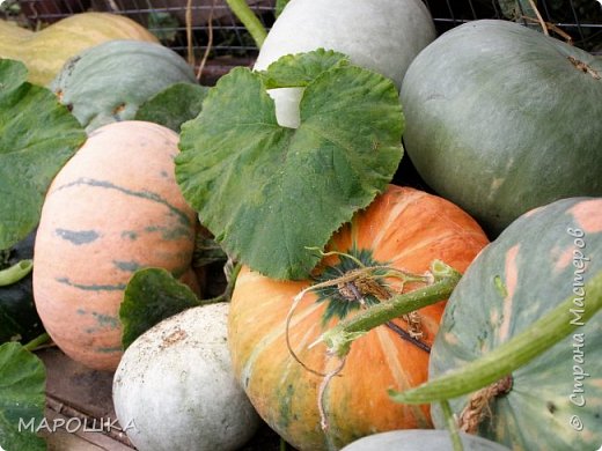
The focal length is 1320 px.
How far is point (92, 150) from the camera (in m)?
1.738
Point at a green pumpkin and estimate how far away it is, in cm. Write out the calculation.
Pixel: (117, 80)
Edges: (59, 97), (184, 60)
Apparent size = √((184 − 59)² + (97 − 60)²) = 130 px
True size ≈ 19.7 cm
Depth = focal length × true size ÷ apparent size = 1320 × 19.7 ÷ 130 = 200.0 cm
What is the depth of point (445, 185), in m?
1.573
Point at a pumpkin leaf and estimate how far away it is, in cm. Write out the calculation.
Pixel: (287, 164)
Edges: (199, 213), (398, 104)
Apparent size = √((398 − 199)² + (213 − 104)²) = 227 px
True size ≈ 26.1 cm
Depth = focal length × true size ÷ apparent size = 1320 × 26.1 ÷ 227 = 151.8 cm
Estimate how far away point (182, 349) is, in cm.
158.4
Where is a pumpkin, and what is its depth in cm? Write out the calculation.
Pixel: (108, 235)
Edges: (66, 353), (147, 124)
Apparent size = √((147 − 66)² + (353 − 124)²) = 243 px
True size ≈ 31.1 cm
Depth = focal length × true size ÷ apparent size = 1320 × 31.1 ÷ 243 = 168.9 cm
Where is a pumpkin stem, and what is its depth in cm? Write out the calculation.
Pixel: (357, 293)
Edges: (285, 328), (446, 265)
Apparent size = √((446 − 285)² + (328 − 265)²) = 173 px
True size ≈ 18.6 cm
Depth = focal length × true size ÷ apparent size = 1320 × 18.6 ÷ 173 = 141.9 cm
